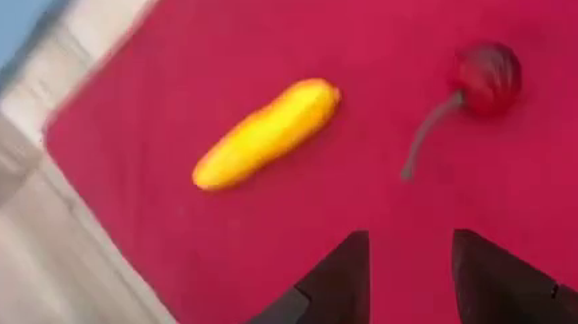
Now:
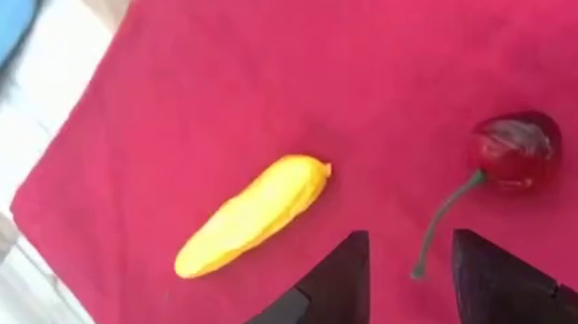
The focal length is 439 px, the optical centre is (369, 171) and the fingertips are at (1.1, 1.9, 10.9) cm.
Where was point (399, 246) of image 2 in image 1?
[392, 156]
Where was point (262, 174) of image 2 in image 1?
[280, 95]
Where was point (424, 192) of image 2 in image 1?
[414, 111]
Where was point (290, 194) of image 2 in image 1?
[303, 114]
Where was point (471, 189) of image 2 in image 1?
[452, 107]
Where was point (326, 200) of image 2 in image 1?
[332, 121]
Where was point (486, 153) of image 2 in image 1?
[464, 75]
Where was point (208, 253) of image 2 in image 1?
[227, 167]
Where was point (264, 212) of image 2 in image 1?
[280, 129]
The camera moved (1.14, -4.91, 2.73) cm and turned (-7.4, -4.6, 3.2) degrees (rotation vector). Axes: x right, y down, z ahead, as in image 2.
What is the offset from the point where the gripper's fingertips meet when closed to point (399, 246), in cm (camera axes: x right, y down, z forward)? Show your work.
Match in image 1: (392, 156)
Lens distortion: small
With the camera's turn undone = (392, 156) rotated by (7.4, 4.6, -3.2) degrees = (426, 96)
Parallax in y = 96 - 246 = -150 px
Pixels from centre = 96 - 171 = -75 px
Depth = (focal length · move down - pixels from centre · move ahead) / parallax = (439 · (-4.91) - (-75) · 2.73) / (-150) = (-2155.49 - (-204.75)) / (-150) = -1950.74 / (-150) = 13.0 cm
Right of the camera = (x - centre x) · depth / focal length = (399 - 369) · 13.0 / 439 = 0.9 cm
Down from the camera = (y - centre y) · depth / focal length = (246 - 171) · 13.0 / 439 = 2.2 cm
Offset = (right, down, depth) - fingertips = (0.9, 2.2, 13.0) - (1.1, 1.9, 10.9) = (-0.2, 0.3, 2.1) cm
If I closed now, would that point be between the fingertips? no
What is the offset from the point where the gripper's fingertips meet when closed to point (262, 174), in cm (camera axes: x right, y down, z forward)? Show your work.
Match in image 1: (280, 95)
Lens distortion: small
With the camera's turn undone = (280, 95) rotated by (7.4, 4.6, -3.2) degrees = (308, 41)
Parallax in y = 41 - 174 = -133 px
Pixels from centre = 41 - 171 = -130 px
Depth = (focal length · move down - pixels from centre · move ahead) / parallax = (439 · (-4.91) - (-130) · 2.73) / (-133) = (-2155.49 - (-354.9)) / (-133) = -1800.59 / (-133) = 13.5 cm
Right of the camera = (x - centre x) · depth / focal length = (262 - 369) · 13.5 / 439 = -3.3 cm
Down from the camera = (y - centre y) · depth / focal length = (174 - 171) · 13.5 / 439 = 0.1 cm
Offset = (right, down, depth) - fingertips = (-3.3, 0.1, 13.5) - (1.1, 1.9, 10.9) = (-4.4, -1.8, 2.6) cm
If I closed now, would that point be between the fingertips? no
